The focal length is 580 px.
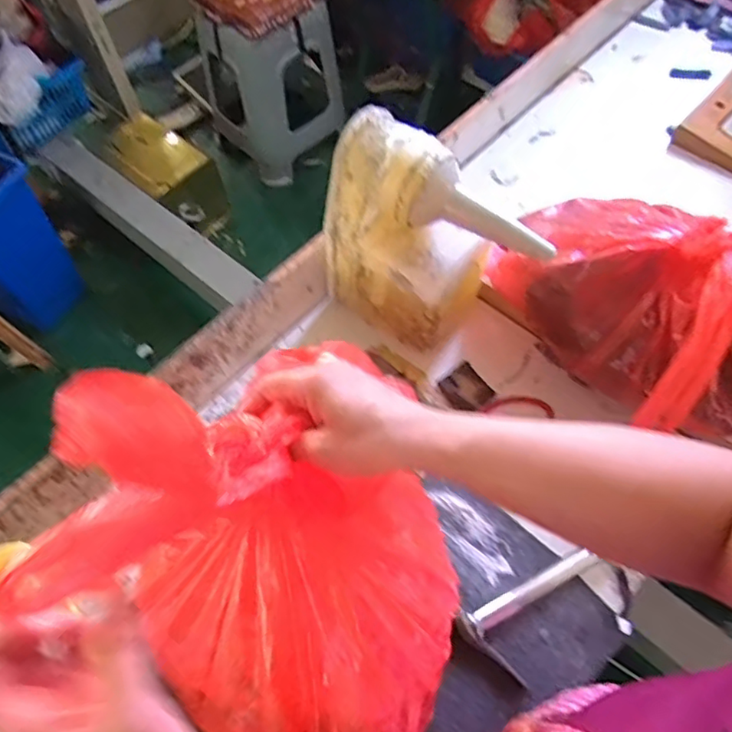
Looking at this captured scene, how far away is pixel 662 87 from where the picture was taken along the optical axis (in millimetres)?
969

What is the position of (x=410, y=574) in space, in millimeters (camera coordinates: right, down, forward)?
(38, 181, 493)

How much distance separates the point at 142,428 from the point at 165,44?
243.4 cm

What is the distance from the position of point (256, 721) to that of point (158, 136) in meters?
1.646

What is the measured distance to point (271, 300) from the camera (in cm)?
74.9

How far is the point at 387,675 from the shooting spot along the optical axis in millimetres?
460

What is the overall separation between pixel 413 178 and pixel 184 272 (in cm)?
100.0

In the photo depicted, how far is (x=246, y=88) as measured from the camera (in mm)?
1683

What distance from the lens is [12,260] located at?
144.8cm

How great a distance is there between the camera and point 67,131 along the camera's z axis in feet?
5.548

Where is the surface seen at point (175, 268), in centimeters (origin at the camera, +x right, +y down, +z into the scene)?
(-49.6, -24.9, 149.7)

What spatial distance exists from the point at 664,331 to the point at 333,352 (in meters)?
0.345

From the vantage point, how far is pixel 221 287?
140.0 centimetres

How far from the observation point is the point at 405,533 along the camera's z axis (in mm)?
489

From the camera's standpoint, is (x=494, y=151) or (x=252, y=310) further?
(x=494, y=151)

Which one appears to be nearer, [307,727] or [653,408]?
[307,727]

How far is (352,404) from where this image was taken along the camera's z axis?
0.361 m

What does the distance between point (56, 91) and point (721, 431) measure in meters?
1.763

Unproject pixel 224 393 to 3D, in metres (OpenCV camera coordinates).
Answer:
(-0.188, 0.038, 0.758)

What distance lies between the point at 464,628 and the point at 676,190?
0.754 meters

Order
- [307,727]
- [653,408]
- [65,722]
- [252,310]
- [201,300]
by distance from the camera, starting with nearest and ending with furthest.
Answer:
[65,722] < [307,727] < [653,408] < [252,310] < [201,300]

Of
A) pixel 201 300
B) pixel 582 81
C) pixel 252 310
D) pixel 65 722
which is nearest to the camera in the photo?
pixel 65 722

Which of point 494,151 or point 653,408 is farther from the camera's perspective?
point 494,151
